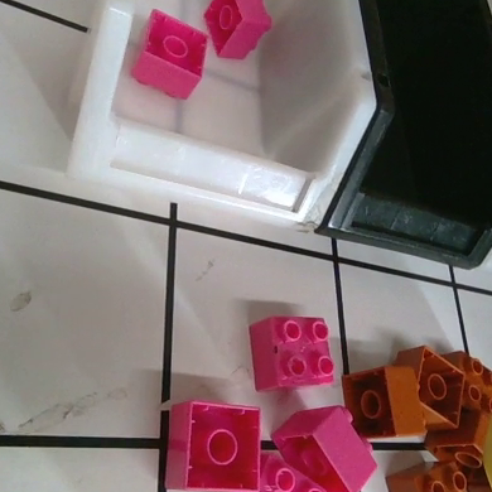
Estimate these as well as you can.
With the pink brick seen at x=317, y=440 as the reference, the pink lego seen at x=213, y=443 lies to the left in the picture.
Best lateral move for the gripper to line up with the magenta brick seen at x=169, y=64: left.
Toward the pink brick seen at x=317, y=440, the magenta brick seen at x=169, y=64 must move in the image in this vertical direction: down.
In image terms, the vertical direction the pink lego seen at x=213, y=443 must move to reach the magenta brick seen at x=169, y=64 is up.
